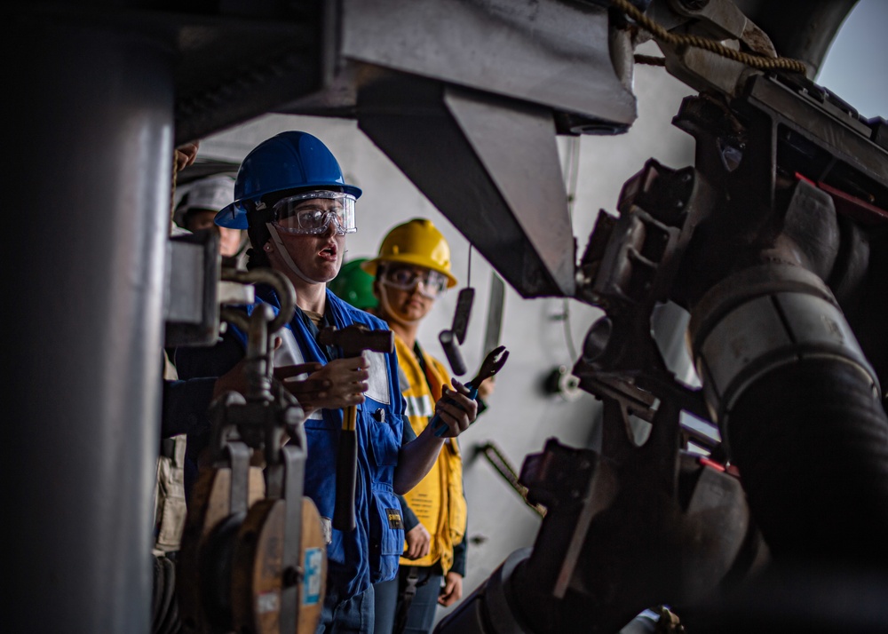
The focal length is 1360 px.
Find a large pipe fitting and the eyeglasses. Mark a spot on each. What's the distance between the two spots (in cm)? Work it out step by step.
Large pipe fitting: at (766, 331), depth ≈ 227.5 cm
Eyeglasses: at (314, 212), depth ≈ 249.7 cm
Offset in the image plane ≈ 80.6 cm
Depth offset = 249.7 − 227.5 = 22.2 cm
Total distance = √(offset in the image plane² + depth offset²) = √(80.6² + 22.2²) = 83.6 cm
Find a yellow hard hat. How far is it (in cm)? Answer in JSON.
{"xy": [415, 249], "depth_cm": 369.5}
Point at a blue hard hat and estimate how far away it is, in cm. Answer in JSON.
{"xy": [283, 172], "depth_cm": 252.5}
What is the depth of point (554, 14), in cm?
209.9
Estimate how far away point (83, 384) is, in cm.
177.6
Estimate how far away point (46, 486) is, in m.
1.758
